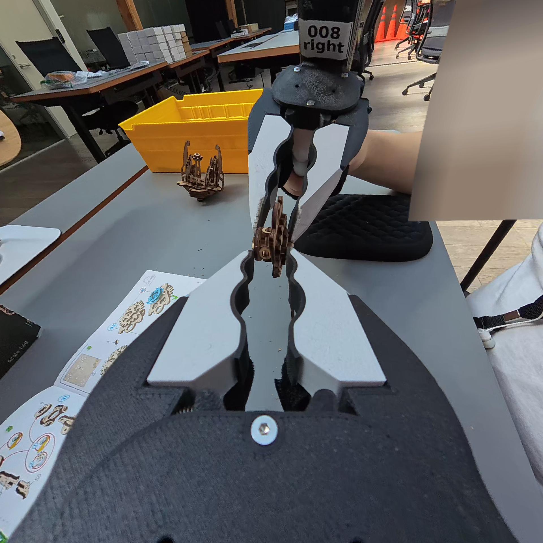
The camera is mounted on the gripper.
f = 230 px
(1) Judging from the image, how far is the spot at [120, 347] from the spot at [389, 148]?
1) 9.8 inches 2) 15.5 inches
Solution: 2) 15.5 inches
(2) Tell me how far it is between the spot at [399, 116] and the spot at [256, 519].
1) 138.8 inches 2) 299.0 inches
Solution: 1) 138.8 inches
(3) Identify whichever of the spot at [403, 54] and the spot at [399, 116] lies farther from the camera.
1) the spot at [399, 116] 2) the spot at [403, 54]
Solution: 2) the spot at [403, 54]
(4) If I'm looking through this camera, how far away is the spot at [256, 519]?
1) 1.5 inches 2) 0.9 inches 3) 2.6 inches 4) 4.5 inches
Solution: 1) 1.5 inches
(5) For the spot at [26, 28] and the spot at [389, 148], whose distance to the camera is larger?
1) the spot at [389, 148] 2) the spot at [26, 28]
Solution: 2) the spot at [26, 28]
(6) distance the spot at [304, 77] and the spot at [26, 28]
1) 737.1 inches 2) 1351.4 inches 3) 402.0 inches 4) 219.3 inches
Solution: 4) 219.3 inches
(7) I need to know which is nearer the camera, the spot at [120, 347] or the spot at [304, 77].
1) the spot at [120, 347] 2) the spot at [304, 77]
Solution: 2) the spot at [304, 77]
